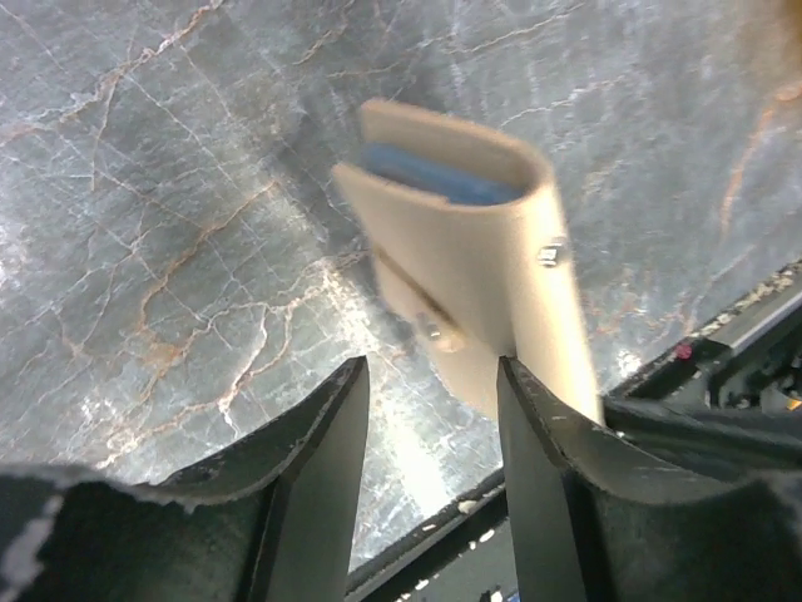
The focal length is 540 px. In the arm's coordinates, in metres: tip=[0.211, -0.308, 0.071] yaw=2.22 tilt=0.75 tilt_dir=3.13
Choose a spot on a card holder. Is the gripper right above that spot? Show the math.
Card holder: pixel (447, 191)
Going straight down, the gripper lands at: (345, 306)
Gap right in the image ≈ 0.000 m
Gap up in the image ≈ 0.049 m
Image right, in the arm's axes = (cos(yaw), sin(yaw)) = (cos(2.22), sin(2.22)) = (-0.605, 0.797)
Image up, in the arm's axes = (-sin(yaw), cos(yaw)) = (-0.797, -0.605)
Move = gap right × image right + gap up × image up = 0.000 × (-0.605, 0.797) + 0.049 × (-0.797, -0.605) = (-0.039, -0.030) m
New position = tip + move = (0.211, -0.308) + (-0.039, -0.030) = (0.172, -0.338) m
Distance to move = √((-0.039)² + (-0.030)²) = 0.049 m
Lined up (within 0.02 m)? 0.049 ≥ 0.02, so no
